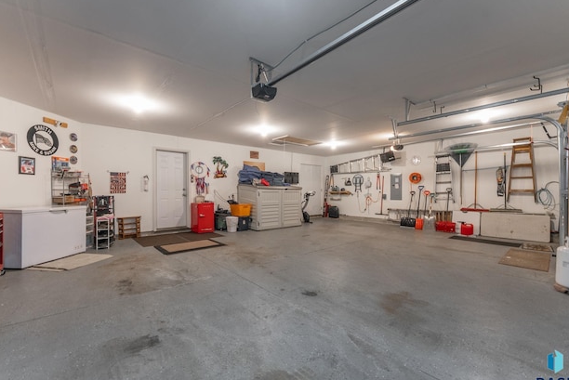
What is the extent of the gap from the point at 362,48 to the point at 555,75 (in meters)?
2.73

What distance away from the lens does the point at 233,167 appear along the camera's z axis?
25.6ft

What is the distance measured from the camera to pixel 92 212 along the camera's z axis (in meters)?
4.80

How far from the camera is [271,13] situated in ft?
6.65

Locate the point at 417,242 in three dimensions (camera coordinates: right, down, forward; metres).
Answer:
(2.95, 1.18, 5.36)

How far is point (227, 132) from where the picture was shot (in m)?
6.17

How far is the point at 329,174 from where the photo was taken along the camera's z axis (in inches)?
414

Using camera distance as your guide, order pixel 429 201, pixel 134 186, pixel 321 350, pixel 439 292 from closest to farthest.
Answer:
pixel 321 350 < pixel 439 292 < pixel 134 186 < pixel 429 201

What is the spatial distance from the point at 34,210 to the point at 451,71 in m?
5.98

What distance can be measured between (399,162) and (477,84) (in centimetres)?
494

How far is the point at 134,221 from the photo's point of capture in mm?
5838

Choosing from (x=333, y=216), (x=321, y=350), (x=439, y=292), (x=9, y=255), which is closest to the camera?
(x=321, y=350)

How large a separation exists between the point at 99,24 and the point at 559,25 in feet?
13.6

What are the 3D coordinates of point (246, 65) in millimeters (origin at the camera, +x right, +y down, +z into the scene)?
(-457, -1494, 2896)

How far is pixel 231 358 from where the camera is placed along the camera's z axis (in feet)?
5.33

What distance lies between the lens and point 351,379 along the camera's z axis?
4.74ft

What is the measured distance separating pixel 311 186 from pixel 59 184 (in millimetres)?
7848

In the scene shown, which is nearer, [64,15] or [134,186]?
[64,15]

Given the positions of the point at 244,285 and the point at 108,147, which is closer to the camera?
the point at 244,285

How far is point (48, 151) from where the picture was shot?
14.8 feet

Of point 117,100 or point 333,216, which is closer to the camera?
point 117,100

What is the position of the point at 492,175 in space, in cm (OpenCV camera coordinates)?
(544, -38, 642)

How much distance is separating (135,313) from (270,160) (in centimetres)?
701
